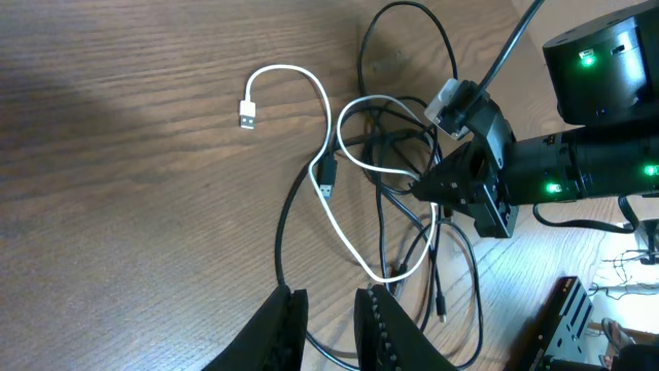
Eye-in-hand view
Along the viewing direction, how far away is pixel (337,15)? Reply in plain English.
It's roughly 42.5 cm from the lens.
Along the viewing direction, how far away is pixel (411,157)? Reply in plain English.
It's roughly 42.8 cm from the lens.
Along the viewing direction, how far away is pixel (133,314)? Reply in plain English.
It's roughly 22.9 cm from the lens.
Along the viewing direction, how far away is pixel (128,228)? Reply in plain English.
It's roughly 24.1 cm from the lens.
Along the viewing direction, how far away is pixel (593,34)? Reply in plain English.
It's roughly 20.6 cm from the lens.
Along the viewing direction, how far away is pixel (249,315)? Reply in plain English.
It's roughly 27.1 cm from the lens.
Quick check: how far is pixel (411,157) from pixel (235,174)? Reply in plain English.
Approximately 23.0 cm.
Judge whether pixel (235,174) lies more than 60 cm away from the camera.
No
